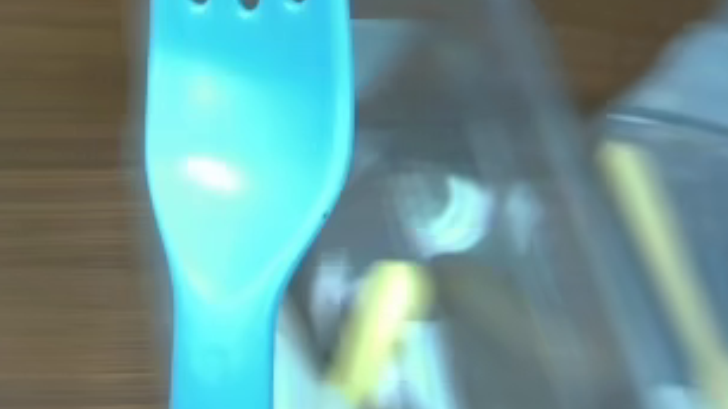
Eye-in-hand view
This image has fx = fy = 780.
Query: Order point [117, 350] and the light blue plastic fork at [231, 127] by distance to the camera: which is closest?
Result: The light blue plastic fork at [231, 127], I think.
